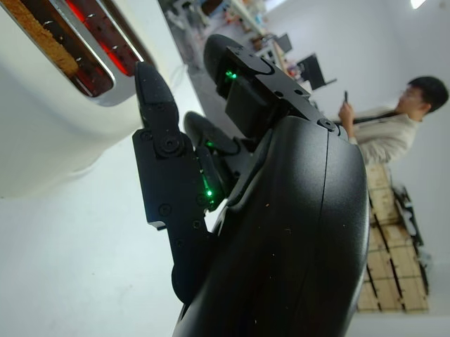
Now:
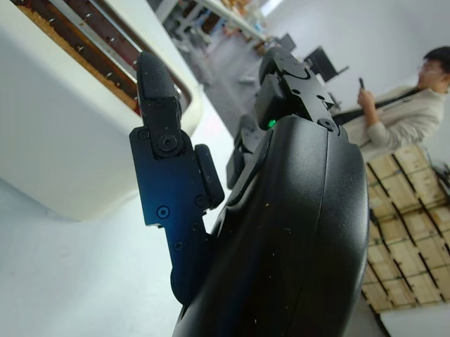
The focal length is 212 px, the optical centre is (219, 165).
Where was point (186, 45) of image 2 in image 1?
[182, 22]
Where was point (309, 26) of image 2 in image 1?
[308, 31]
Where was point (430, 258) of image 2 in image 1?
[374, 270]
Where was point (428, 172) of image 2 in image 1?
[387, 191]
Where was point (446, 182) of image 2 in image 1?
[402, 204]
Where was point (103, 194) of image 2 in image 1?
[27, 169]
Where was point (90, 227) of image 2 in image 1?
[16, 203]
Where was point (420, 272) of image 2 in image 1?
[364, 281]
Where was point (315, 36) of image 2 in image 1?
[312, 42]
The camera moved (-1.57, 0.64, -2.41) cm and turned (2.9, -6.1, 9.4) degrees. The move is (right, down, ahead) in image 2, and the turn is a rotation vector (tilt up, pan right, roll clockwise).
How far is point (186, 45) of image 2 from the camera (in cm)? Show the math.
Match in image 1: (182, 22)
Lens distortion: small
Corrected for the turn = (182, 22) rotated by (-2.9, 6.1, -9.4) degrees = (185, 45)
Disparity in x = 185 - 186 = -1 px, too small to triangulate
Depth by eye ≈ 268.1 cm
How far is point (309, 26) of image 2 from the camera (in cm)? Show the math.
Match in image 1: (308, 31)
Lens distortion: small
Corrected for the turn = (308, 31) rotated by (-2.9, 6.1, -9.4) degrees = (309, 25)
Disparity in y = 25 - 26 = -1 px, too small to triangulate
Depth by eye ≈ 307.3 cm
